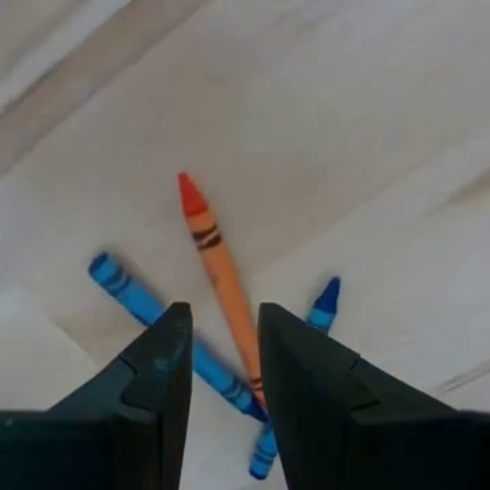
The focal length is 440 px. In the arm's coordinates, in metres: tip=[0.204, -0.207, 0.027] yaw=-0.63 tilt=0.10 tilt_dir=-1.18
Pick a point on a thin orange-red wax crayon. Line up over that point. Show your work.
Thin orange-red wax crayon: pixel (217, 274)
Spot straight below the gripper: (210, 259)
Error right in the picture: about 0.003 m
Error up in the picture: about -0.005 m
Picture right, in the arm's axes = (cos(yaw), sin(yaw)) = (cos(-0.63), sin(-0.63)) = (0.808, -0.589)
Picture up, in the arm's axes = (-sin(yaw), cos(yaw)) = (0.589, 0.808)
Move = error right * picture right + error up * picture up = 0.003 * (0.808, -0.589) + (-0.005) * (0.589, 0.808) = (-0.001, -0.006) m
New position = tip + move = (0.204, -0.207) + (-0.001, -0.006) = (0.203, -0.213) m
Length of the move = sqrt((-0.001)^2 + (-0.006)^2) = 0.006 m
Lined up before the move (within 0.02 m)? 0.006 < 0.02, so yes
